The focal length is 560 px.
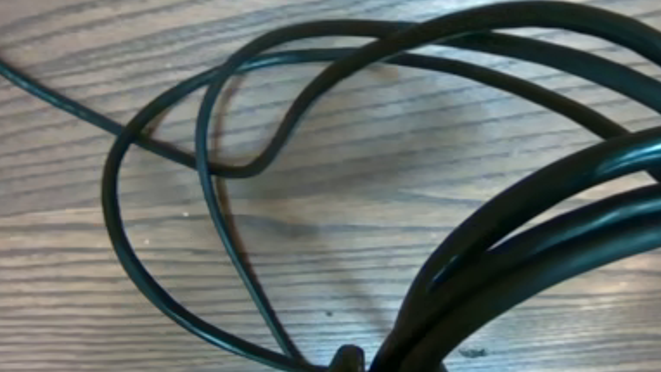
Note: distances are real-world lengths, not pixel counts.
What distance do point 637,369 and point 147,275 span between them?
0.703 ft

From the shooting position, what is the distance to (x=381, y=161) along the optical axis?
0.742 ft

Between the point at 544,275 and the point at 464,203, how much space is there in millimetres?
147

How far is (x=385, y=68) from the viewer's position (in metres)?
0.220

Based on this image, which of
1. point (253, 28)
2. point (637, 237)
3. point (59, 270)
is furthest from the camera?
point (59, 270)

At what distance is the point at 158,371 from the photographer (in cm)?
24.7

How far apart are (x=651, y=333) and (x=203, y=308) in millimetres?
193

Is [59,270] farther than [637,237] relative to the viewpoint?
Yes

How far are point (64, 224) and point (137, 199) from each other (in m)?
0.031

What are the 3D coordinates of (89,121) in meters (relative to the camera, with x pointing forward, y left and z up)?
(0.230, 0.093, 0.025)

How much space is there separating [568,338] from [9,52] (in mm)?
253

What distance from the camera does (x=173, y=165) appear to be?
23.1 cm

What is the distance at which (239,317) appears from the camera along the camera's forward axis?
241mm

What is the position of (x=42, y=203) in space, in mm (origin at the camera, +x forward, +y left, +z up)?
(237, 113, -7)

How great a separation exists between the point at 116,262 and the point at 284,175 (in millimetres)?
77

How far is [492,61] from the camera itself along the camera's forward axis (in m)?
0.216

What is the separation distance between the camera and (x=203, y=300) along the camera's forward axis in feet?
0.789

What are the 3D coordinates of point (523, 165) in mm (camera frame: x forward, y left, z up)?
(223, -79, 9)

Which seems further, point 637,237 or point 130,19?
point 130,19

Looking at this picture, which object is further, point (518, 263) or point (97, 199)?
point (97, 199)

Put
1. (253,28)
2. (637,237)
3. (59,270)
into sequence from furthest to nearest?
(59,270) → (253,28) → (637,237)

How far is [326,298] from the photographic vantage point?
0.779 feet

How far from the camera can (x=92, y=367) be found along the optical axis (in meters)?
0.248
